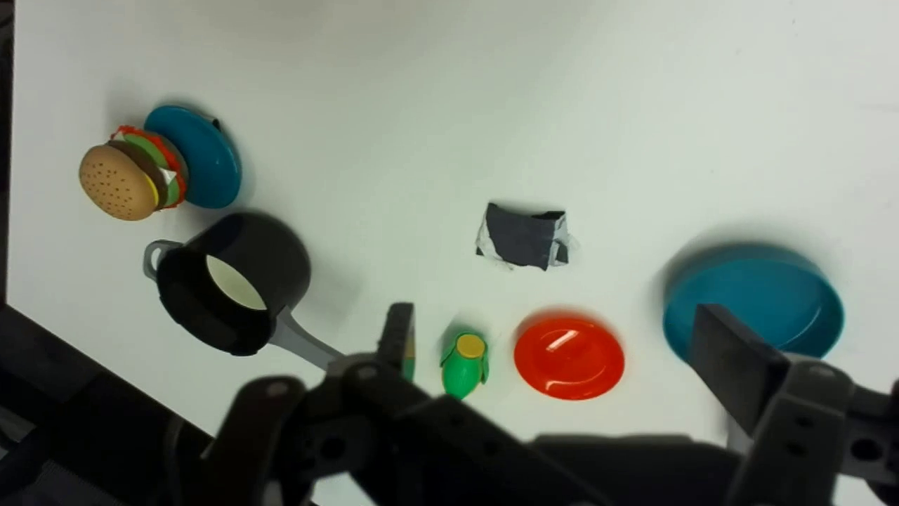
Operator: Would pushing the lid at <569, 355> to the left, as seen from the camera, move it toward the grey bar handle at <163, 247>?
Robot: yes
Operator: If this photo were mirrored top-to-bottom, would the grey bar handle at <163, 247> appear on the right or left of the lid at <569, 355>?
Robot: left
